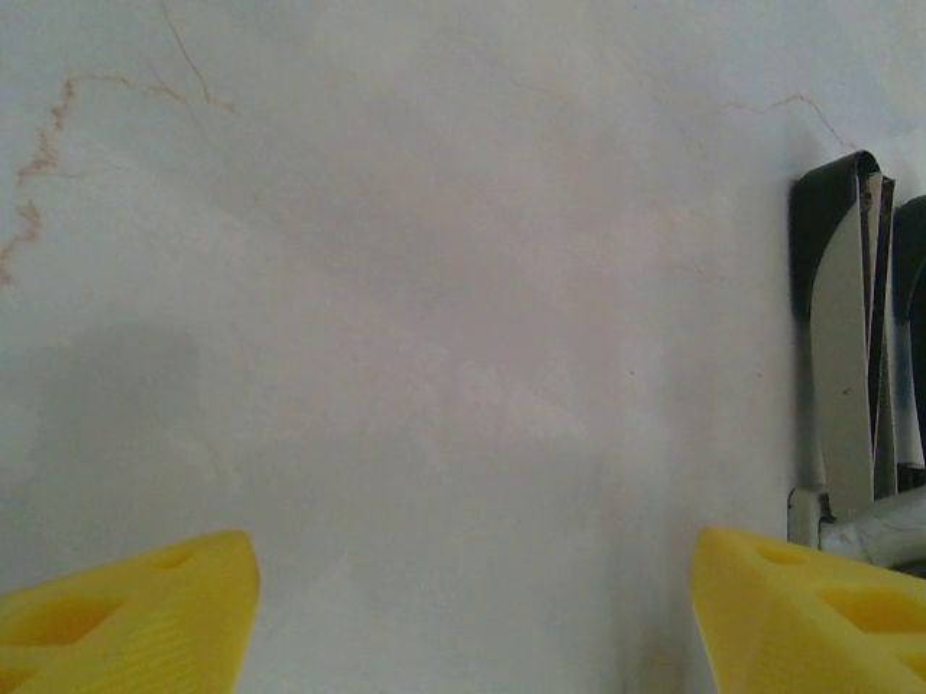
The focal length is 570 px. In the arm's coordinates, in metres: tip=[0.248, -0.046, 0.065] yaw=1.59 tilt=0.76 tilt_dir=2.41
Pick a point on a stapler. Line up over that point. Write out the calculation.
Stapler: at (839, 333)
Spot straight below the gripper: (355, 506)
Error right in the picture ≈ 0.192 m
Error up in the picture ≈ 0.047 m
Picture right, in the arm's axes = (cos(yaw), sin(yaw)) = (cos(1.59), sin(1.59)) = (-0.019, 1.000)
Picture up, in the arm's axes = (-sin(yaw), cos(yaw)) = (-1.000, -0.019)
Move = error right · picture right + error up · picture up = 0.192 · (-0.019, 1.000) + 0.047 · (-1.000, -0.019) = (-0.051, 0.191) m
Goal = tip + move = (0.248, -0.046) + (-0.051, 0.191) = (0.197, 0.145) m
Length of the move = √((-0.051)² + 0.191²) = 0.198 m
Already lined up (within 0.02 m)? 0.198 ≥ 0.02, so no
